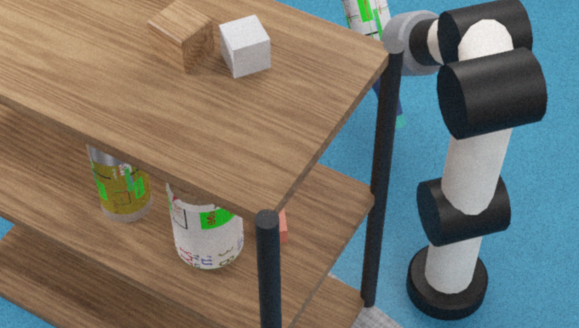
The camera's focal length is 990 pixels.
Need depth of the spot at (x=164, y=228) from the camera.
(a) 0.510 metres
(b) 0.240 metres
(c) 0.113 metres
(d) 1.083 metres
d
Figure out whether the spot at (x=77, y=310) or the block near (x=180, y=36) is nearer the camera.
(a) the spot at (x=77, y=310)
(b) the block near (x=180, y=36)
b
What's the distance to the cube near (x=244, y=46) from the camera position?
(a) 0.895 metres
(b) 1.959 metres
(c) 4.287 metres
a
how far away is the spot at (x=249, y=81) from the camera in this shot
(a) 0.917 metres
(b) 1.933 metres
a
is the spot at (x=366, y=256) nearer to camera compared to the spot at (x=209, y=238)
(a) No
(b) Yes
a
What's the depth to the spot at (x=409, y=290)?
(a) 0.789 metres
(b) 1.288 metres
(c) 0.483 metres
b
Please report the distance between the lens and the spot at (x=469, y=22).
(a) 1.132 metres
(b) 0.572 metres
a
